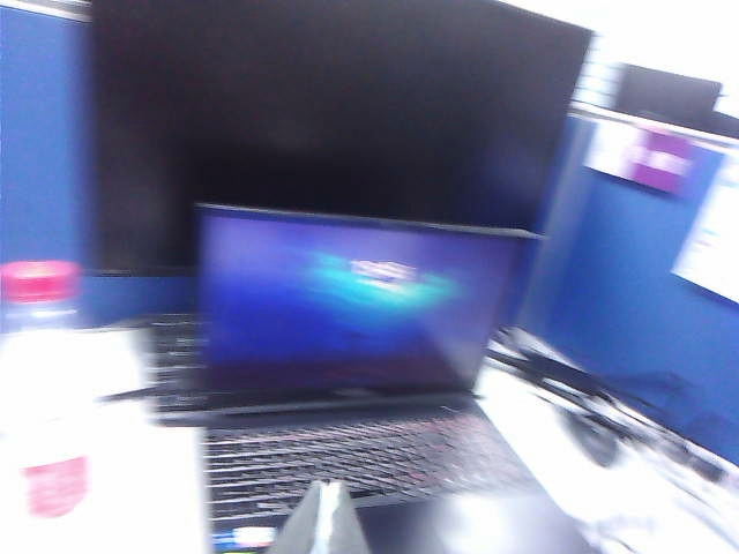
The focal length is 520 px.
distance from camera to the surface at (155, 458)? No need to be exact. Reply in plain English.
The surface at (155, 458) sits about 0.50 meters away.
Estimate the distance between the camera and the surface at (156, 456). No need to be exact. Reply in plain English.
Depth: 0.50 meters.
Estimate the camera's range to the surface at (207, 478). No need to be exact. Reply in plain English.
Looks like 0.49 meters.
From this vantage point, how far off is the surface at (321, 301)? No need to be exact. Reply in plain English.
It's about 0.54 meters away.
